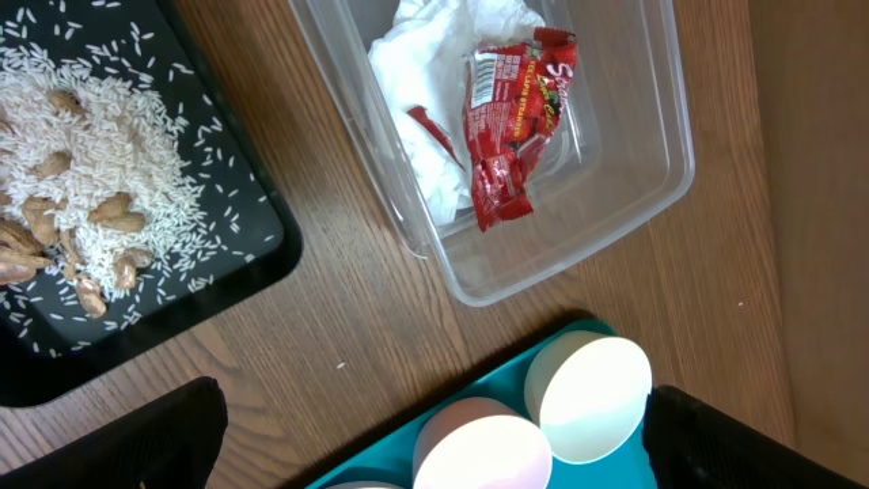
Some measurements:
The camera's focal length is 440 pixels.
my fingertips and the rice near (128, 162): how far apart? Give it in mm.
254 mm

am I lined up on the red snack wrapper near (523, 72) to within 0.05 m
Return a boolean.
False

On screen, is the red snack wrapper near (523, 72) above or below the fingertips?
Above

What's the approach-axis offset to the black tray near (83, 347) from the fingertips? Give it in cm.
14.8 cm

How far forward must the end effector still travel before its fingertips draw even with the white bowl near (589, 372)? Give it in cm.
21.5 cm

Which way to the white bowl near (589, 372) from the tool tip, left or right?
Right

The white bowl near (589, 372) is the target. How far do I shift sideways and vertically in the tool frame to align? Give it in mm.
Right 130 mm, then down 186 mm

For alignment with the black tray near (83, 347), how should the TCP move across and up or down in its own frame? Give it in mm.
Left 222 mm, then down 106 mm

